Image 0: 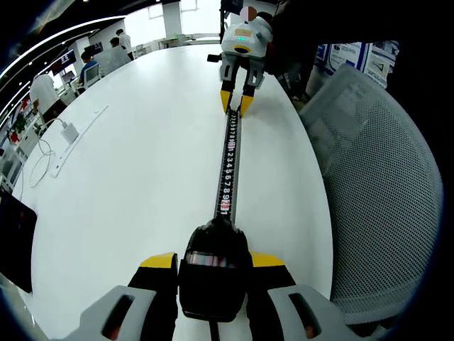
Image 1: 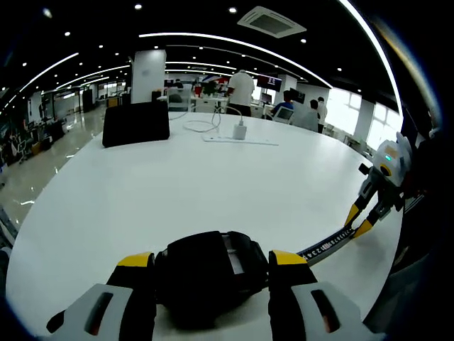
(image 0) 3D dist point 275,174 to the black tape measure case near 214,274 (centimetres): 18
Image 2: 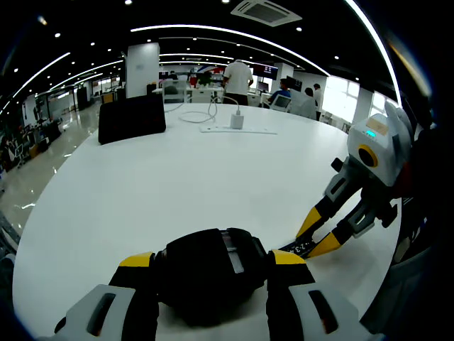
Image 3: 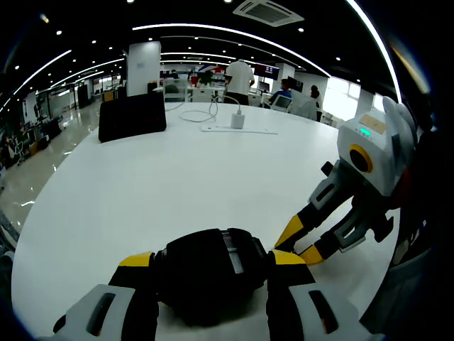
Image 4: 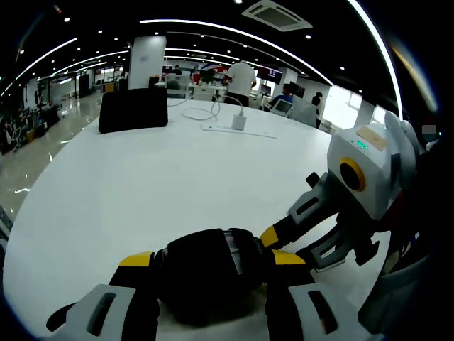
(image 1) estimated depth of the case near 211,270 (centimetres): 7
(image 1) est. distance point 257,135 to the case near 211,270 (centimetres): 61
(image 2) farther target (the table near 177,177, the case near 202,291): table
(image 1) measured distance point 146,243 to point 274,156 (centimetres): 40
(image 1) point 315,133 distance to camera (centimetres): 107
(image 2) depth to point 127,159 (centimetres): 29
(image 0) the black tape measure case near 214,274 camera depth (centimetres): 8
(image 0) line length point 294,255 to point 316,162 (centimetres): 17
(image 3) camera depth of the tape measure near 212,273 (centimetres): 7
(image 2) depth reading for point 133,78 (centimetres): 324
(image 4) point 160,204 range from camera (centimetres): 20
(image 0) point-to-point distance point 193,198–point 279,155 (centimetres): 16
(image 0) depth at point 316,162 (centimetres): 23
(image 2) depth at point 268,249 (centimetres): 17
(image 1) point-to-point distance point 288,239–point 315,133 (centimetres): 124
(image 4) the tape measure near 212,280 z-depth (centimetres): 7
